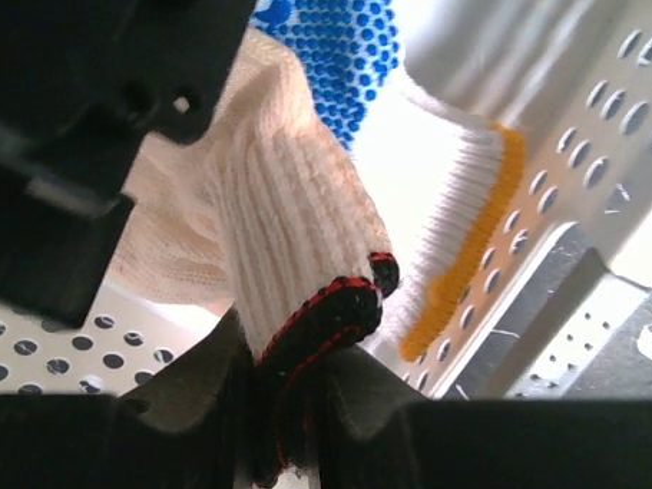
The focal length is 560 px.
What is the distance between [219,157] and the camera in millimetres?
129

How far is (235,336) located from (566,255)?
13.9 cm

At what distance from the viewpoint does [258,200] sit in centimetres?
12.0

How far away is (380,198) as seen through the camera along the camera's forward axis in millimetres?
206

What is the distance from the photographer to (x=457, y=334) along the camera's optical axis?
7.29 inches

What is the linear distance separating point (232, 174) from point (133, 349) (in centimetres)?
13.5

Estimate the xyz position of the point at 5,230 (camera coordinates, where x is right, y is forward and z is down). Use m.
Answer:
(-0.041, 0.068, -0.002)

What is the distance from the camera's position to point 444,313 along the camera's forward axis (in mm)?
199

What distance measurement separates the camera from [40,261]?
0.070 meters

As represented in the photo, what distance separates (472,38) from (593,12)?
3.5cm

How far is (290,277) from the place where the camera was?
108mm

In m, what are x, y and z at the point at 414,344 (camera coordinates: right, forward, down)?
(0.032, 0.208, 0.036)

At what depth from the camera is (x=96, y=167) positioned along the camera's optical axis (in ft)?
0.193

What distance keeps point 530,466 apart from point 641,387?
0.221 m

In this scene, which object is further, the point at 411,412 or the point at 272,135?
the point at 272,135

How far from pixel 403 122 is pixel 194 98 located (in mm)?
132

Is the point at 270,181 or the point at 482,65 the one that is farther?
the point at 482,65

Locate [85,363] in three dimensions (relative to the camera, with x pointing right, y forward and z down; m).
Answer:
(-0.095, 0.215, 0.047)

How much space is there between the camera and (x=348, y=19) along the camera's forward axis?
15.3cm

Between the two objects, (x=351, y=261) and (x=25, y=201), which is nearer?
(x=25, y=201)

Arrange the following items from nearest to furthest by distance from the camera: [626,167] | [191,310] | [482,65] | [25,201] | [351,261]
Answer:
[25,201], [351,261], [626,167], [482,65], [191,310]

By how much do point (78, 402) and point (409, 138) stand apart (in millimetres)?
173

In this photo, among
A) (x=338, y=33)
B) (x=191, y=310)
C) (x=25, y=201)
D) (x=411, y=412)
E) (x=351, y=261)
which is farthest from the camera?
(x=191, y=310)
